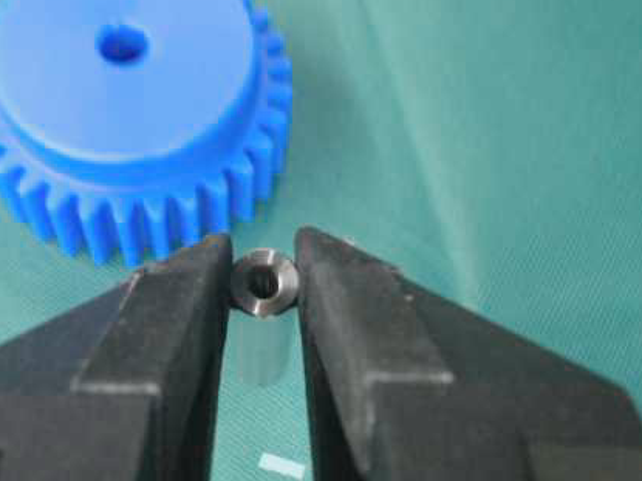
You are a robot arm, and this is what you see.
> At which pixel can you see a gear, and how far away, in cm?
(126,98), 24.5 cm
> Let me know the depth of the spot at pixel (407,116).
29.3 cm
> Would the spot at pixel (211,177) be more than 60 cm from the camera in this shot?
no
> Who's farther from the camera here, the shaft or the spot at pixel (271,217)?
the spot at pixel (271,217)
